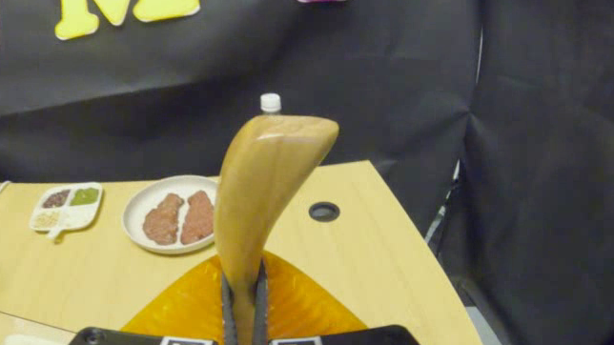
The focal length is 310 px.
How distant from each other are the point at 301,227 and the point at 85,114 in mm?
593

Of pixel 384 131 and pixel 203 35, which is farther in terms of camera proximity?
pixel 384 131

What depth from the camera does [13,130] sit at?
1.710 feet

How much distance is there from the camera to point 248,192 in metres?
0.10

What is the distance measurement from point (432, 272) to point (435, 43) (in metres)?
0.65

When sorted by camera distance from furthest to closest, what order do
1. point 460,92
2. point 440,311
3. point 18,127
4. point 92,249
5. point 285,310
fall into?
point 460,92, point 18,127, point 92,249, point 440,311, point 285,310

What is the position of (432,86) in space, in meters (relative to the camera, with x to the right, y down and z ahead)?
(0.361, -0.254, 0.776)

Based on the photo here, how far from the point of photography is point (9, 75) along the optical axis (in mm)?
448

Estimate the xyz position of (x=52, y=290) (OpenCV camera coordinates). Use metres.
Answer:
(-0.380, 0.237, 0.328)

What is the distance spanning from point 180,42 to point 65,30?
30.0 cm

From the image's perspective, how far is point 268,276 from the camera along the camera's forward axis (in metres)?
0.12

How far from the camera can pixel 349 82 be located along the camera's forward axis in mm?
748

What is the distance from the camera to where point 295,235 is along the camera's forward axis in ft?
1.60

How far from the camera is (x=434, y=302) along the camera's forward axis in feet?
1.18

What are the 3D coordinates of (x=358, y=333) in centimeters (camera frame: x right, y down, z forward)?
(1.7, 5.3, 7.7)

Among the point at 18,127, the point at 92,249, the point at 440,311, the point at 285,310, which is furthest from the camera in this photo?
the point at 18,127

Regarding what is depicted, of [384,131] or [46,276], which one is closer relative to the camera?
[46,276]

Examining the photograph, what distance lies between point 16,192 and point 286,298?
31.94 inches

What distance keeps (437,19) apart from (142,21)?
2.460 feet

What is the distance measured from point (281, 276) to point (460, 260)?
3.345 ft

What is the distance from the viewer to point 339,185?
59.9cm

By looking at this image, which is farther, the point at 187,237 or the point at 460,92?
the point at 460,92

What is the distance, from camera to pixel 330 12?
0.64 m
